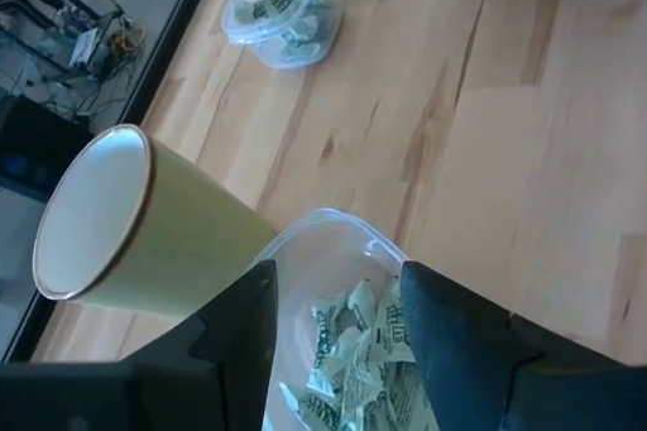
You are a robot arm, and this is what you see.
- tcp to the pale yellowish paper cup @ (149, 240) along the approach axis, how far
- 72 millimeters
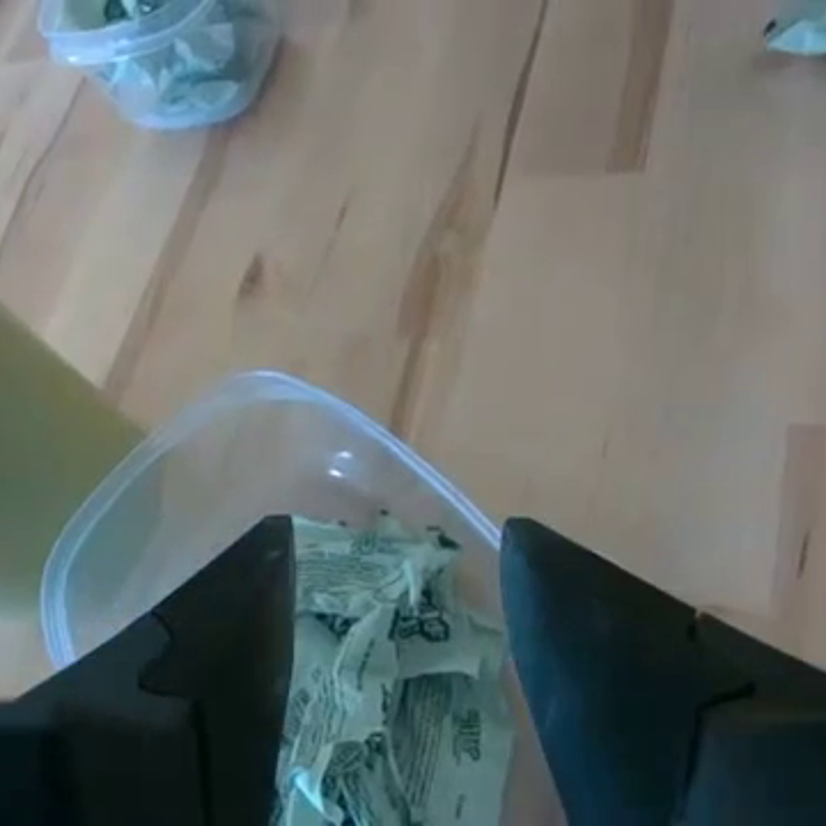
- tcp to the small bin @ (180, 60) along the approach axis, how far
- 217 millimeters
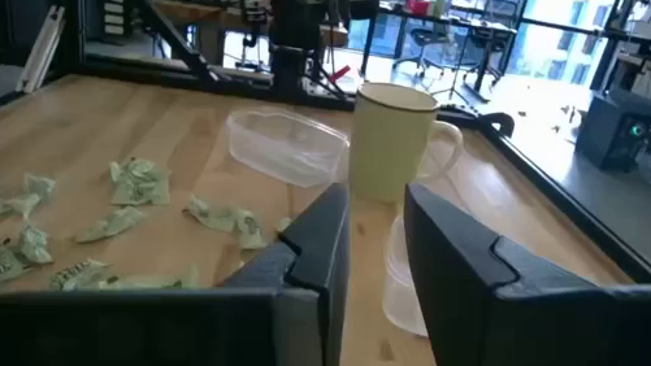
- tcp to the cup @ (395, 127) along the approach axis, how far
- 320 millimeters
